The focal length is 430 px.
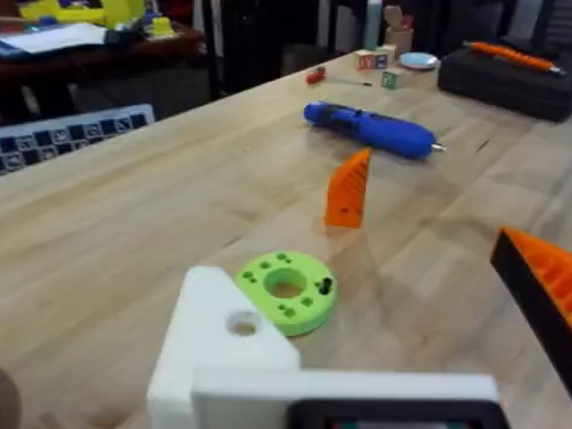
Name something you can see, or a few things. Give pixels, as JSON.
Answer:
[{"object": "empty holder", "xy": [221, 346]}]

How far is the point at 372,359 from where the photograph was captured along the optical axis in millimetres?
339

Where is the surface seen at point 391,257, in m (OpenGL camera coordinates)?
(0.107, -0.044, -0.437)

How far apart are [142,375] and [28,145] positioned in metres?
1.362

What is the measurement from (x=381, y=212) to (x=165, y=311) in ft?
0.864

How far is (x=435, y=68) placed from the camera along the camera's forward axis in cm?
92.9

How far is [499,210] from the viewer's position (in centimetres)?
50.7

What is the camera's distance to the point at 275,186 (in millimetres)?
546

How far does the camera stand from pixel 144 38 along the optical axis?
1.473m

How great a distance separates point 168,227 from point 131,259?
59 millimetres

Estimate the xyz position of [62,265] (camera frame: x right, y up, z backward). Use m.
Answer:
(-0.217, -0.049, -0.427)

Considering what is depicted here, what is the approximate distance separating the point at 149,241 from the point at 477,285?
1.082 ft

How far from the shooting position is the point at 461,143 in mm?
645

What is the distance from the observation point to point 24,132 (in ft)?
4.633

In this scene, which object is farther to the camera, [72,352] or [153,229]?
[153,229]

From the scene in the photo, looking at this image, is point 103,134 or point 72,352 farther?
point 103,134

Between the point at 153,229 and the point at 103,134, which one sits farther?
the point at 103,134

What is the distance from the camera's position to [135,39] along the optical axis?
1428mm
